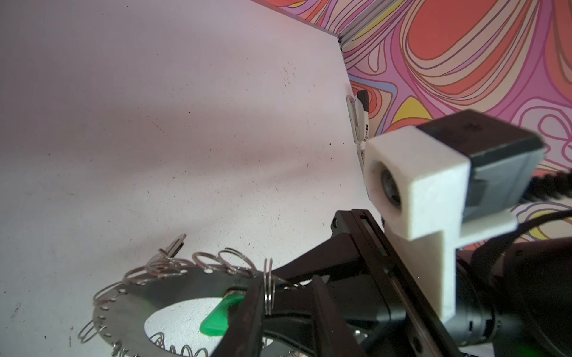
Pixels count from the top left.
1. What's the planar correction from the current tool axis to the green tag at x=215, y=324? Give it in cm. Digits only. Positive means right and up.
[-4.2, -3.8]
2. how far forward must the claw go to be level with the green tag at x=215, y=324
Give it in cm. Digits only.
0.6
